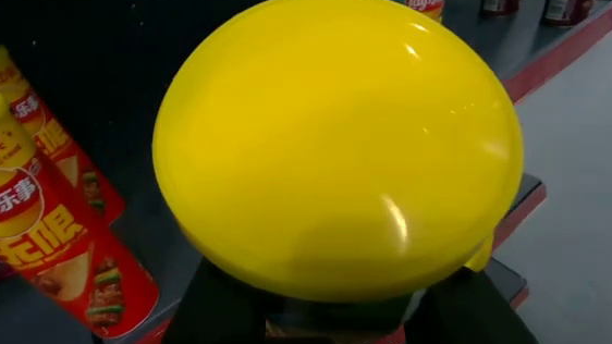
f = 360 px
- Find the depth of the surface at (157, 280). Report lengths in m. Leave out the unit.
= 0.344
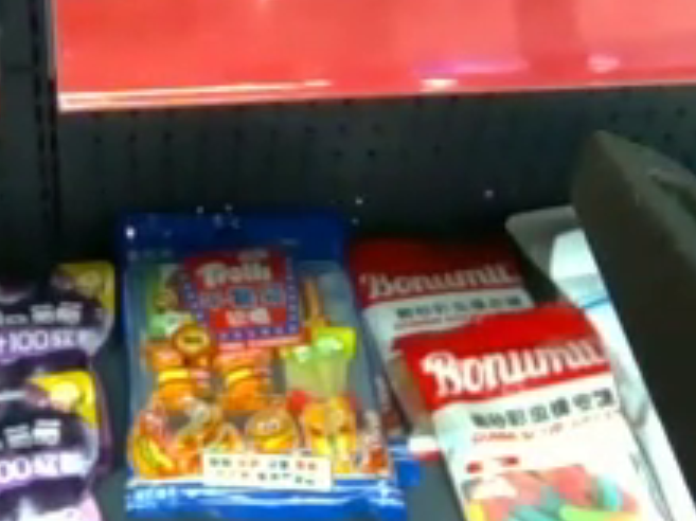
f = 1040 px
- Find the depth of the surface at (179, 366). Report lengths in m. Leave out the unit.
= 0.652
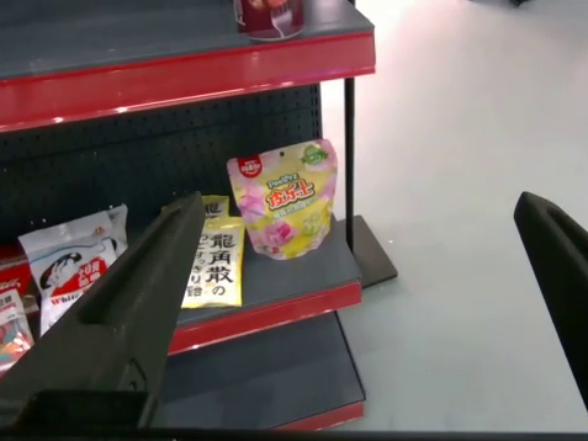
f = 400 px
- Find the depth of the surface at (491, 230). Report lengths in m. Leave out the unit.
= 1.421
